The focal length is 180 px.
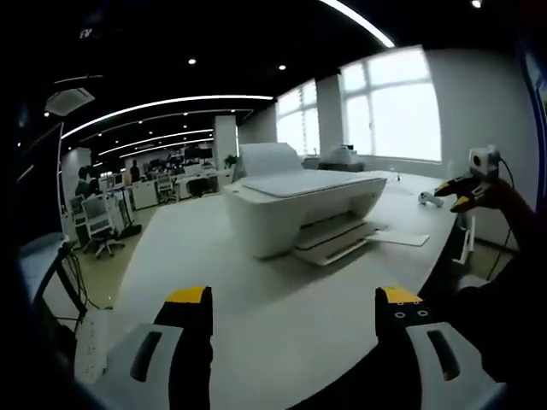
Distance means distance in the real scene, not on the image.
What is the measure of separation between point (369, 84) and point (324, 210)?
2.934 meters

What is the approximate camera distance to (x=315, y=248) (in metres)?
0.376

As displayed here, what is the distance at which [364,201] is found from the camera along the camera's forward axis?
49.9 centimetres

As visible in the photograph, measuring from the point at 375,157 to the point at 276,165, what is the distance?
2.453 m

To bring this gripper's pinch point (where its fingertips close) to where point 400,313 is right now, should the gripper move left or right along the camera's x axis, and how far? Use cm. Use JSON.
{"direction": "right", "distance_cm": 5.9}

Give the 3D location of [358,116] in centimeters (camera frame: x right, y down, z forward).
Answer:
(116.8, -152.4, 262.5)

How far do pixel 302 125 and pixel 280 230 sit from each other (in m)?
4.057

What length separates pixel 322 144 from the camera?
344.6cm

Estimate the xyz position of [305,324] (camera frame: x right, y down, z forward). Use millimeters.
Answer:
(22, 161, 210)

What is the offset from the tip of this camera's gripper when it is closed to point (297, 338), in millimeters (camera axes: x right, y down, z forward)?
(12, 118, 62)

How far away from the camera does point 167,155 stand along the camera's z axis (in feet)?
16.072

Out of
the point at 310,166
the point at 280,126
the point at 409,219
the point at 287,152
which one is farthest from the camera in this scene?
the point at 280,126

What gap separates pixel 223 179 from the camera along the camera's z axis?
318.5cm

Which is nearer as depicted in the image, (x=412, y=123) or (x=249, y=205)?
(x=249, y=205)

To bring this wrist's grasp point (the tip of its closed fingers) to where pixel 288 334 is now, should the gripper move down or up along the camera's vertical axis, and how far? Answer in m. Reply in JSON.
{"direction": "down", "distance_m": 0.117}

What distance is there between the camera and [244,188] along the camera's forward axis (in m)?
0.427

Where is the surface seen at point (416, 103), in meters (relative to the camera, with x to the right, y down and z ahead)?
(1.765, -1.429, 1.731)

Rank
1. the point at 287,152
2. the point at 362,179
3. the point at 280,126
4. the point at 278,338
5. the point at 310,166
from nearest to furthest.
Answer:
the point at 278,338 < the point at 362,179 < the point at 287,152 < the point at 310,166 < the point at 280,126

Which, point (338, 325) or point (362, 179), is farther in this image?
point (362, 179)

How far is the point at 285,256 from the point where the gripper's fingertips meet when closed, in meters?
0.270

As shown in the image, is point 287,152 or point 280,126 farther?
point 280,126

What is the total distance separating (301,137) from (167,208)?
3655 mm

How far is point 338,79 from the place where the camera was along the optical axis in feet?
8.679

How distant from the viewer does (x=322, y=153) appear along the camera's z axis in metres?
3.491

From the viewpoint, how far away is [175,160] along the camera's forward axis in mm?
4886

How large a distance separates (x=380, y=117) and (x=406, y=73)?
0.900 metres

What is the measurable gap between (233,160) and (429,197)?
378.9cm
